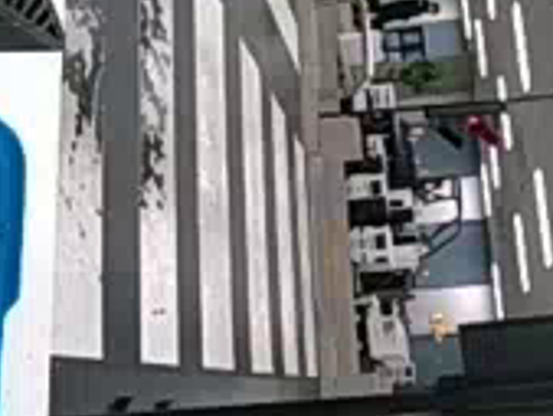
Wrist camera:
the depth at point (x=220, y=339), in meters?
Roughly 3.76 m.
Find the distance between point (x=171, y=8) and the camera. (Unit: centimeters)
351 cm from the camera.
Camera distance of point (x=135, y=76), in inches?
I'd estimate 117 in.
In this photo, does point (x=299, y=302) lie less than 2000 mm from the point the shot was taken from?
no
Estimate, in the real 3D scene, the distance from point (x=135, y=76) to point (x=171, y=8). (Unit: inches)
27 in
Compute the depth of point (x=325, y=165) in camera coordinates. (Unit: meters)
It's roughly 7.64 m from the lens.
